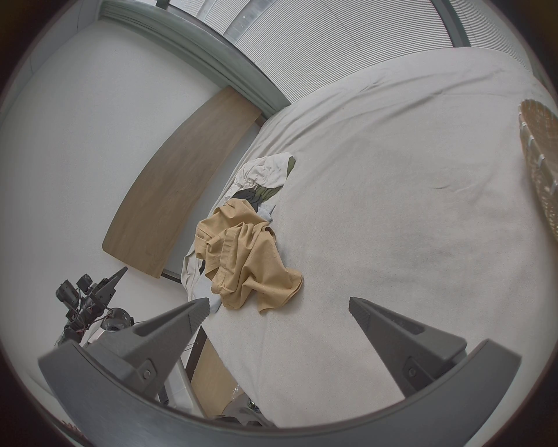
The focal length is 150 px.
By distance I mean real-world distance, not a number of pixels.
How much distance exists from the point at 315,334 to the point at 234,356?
21.3 centimetres

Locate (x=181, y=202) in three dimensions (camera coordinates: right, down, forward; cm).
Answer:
(-58.5, -12.9, 81.1)

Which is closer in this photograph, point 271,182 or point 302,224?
point 302,224

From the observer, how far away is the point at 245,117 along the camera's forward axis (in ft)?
3.499

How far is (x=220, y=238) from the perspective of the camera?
1.204ft

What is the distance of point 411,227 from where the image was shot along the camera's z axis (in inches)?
6.67

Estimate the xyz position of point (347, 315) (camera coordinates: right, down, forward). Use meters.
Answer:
(0.096, 0.126, 0.178)

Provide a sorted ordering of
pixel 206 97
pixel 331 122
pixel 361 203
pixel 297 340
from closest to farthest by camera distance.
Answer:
pixel 297 340, pixel 361 203, pixel 331 122, pixel 206 97

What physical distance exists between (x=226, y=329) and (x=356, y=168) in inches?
19.18

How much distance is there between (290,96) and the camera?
3.319ft

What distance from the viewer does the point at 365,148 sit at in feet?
0.960

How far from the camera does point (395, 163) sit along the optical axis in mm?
226

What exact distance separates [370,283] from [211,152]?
43.26 inches

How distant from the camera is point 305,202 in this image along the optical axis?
353 mm

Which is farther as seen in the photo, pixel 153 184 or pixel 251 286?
pixel 153 184

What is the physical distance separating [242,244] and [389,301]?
260 mm

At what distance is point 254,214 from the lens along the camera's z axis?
1.307 feet

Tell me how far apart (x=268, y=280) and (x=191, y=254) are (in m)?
0.620

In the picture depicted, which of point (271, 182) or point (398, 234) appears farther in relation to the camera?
point (271, 182)

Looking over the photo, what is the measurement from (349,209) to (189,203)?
0.897 meters

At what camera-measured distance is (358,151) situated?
1.002ft

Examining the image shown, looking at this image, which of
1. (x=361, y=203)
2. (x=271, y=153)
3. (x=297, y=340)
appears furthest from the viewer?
(x=271, y=153)

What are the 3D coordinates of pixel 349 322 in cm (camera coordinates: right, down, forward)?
(9.7, 13.3, 17.0)
